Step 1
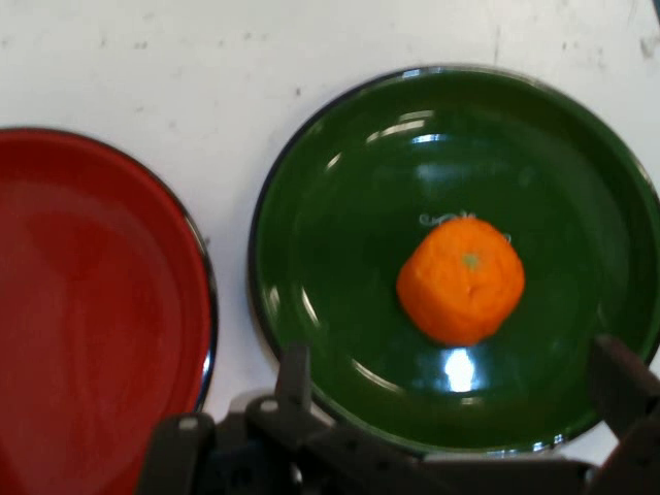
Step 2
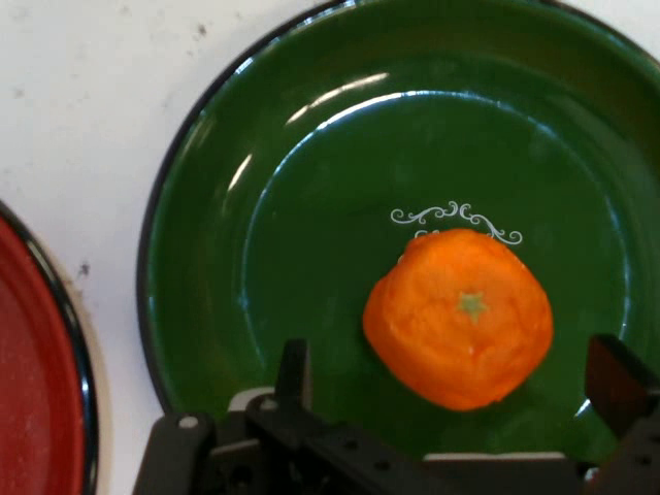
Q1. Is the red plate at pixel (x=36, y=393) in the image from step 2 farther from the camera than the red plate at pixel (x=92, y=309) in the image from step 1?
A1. No

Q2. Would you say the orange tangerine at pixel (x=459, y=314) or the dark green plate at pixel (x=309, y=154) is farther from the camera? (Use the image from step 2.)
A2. The dark green plate

